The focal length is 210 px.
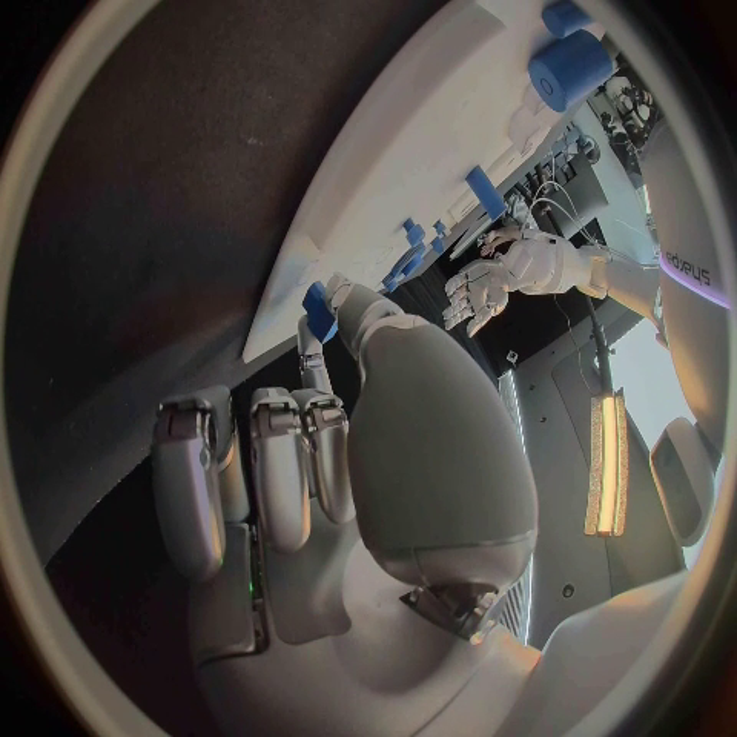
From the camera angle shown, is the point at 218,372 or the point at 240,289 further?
the point at 218,372

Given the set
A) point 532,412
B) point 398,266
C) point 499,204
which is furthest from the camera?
point 532,412

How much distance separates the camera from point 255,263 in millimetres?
92

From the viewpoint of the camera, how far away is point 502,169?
185mm

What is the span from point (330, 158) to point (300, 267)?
56 millimetres

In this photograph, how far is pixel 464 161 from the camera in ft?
0.331

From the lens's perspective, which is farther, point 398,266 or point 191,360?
point 398,266

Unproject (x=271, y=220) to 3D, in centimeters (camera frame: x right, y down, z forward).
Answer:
(-4.1, -5.2, 7.8)

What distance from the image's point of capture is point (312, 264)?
0.121 metres

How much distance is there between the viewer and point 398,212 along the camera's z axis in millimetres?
110

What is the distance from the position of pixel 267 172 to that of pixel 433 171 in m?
0.086

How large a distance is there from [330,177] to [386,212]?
39 mm

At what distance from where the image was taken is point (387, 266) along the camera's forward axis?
0.851 ft

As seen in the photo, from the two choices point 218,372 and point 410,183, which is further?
point 218,372

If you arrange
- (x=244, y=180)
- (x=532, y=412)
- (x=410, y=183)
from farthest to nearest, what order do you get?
(x=532, y=412) → (x=410, y=183) → (x=244, y=180)

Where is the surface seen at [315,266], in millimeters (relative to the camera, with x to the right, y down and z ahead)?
(-30, -52, 125)

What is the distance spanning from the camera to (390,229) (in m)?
0.124

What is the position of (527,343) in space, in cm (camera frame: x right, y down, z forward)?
(230.3, -27.6, 236.1)

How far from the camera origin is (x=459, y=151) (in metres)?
0.086

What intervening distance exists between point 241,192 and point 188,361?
0.090 meters

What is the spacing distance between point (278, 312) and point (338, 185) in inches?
3.53

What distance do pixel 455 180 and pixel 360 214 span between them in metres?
0.094

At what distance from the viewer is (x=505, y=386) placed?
2.434 metres
